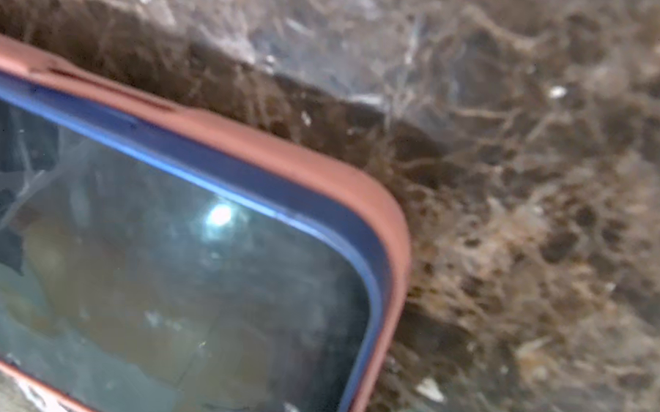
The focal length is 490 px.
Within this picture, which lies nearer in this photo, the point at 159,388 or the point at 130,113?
the point at 130,113

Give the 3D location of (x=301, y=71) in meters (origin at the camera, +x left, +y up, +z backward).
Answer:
(0.004, 0.019, -0.075)

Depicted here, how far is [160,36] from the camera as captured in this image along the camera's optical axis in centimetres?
7.9

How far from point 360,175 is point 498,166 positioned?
0.066 feet

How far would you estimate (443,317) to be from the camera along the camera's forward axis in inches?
3.31

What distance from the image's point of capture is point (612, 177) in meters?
0.068

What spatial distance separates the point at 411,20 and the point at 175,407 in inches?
3.11

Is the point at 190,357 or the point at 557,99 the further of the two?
the point at 190,357

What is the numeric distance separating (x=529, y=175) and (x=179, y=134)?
5.1 cm

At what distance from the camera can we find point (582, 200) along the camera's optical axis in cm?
7.0

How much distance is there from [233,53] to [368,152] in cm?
2.6

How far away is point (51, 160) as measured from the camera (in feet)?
0.246

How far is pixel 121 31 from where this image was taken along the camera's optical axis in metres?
0.081

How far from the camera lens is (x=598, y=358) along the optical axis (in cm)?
7.9

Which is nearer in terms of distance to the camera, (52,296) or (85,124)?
(85,124)

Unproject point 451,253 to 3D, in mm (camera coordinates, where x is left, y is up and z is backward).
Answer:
(-19, -7, -79)

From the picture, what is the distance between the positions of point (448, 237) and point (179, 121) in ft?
0.146

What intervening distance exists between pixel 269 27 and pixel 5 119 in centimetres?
4.3

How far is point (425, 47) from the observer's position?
0.068 metres

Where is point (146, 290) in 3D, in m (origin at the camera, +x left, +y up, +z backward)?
(0.031, -0.013, -0.082)

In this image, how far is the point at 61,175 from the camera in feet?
0.248
